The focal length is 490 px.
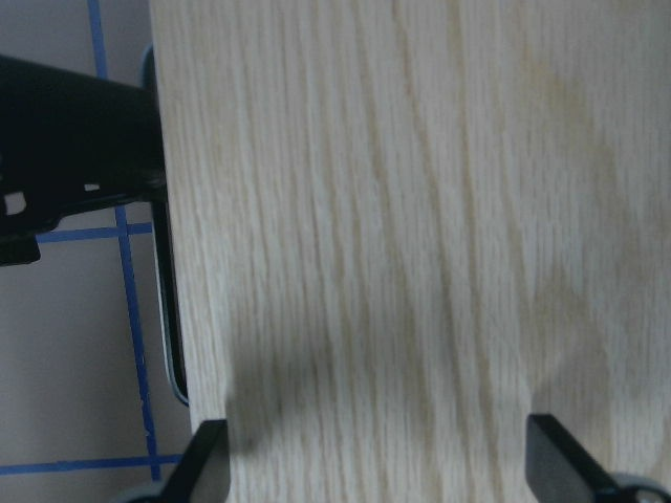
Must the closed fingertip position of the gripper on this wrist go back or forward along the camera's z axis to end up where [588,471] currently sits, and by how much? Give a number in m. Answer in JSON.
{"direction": "back", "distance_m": 0.048}

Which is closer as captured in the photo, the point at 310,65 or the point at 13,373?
the point at 310,65

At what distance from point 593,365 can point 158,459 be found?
1.516ft

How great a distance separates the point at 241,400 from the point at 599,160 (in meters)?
0.131

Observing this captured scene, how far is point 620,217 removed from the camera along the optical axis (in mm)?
144

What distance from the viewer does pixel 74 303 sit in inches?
18.68

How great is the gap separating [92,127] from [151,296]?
23.2 cm

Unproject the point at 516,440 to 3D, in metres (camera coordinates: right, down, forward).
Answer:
(0.057, 0.059, 0.154)

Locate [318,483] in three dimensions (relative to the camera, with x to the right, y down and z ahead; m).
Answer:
(-0.006, 0.075, 0.158)

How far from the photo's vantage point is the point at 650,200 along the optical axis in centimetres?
14.3

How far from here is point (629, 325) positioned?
0.484ft

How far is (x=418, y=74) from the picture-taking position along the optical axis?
0.143 m

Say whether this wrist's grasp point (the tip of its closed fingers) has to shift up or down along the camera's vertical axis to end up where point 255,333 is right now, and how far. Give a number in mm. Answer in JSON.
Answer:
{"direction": "up", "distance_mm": 32}

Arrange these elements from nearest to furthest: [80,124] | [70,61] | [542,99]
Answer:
1. [542,99]
2. [80,124]
3. [70,61]

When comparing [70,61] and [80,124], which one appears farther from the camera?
[70,61]

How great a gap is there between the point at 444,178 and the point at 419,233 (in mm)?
18

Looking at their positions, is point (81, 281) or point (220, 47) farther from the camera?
point (81, 281)

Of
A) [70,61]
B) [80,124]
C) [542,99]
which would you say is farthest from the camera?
[70,61]

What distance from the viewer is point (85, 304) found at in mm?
474

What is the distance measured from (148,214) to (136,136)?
17.9 centimetres

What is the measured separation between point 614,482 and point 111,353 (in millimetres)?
469

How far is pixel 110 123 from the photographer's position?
28.4 centimetres

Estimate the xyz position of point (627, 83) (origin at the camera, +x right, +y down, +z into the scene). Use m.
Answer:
(0.084, -0.049, 0.139)

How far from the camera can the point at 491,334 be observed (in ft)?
0.492

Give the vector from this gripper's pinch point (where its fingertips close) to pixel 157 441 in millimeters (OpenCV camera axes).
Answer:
(-193, 132, 329)

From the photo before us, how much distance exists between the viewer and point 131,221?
0.463m

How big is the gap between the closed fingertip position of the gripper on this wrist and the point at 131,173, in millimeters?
215
